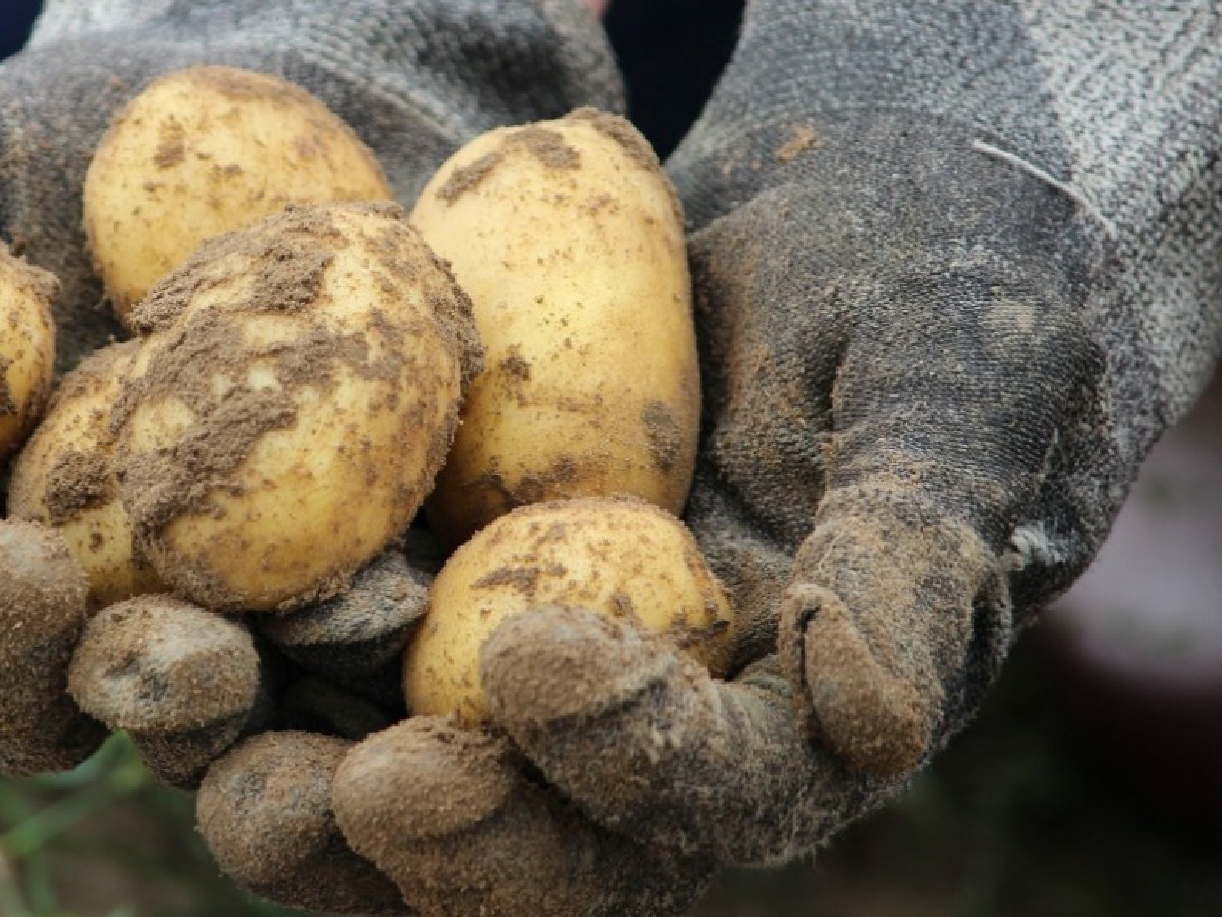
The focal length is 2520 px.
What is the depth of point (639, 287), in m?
0.460
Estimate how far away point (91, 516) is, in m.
0.435
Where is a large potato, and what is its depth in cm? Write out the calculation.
Position in the image: (565, 320)
Edges: (557, 122), (576, 496)
Size in the image = sqrt((576 - 557)^2 + (496 - 122)^2) = 374 px
Physical size: about 6.8 cm
Distance from the camera = focal length * physical size / size in the image = 2520 * 6.8 / 374 = 45.8 cm
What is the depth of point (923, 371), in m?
0.441
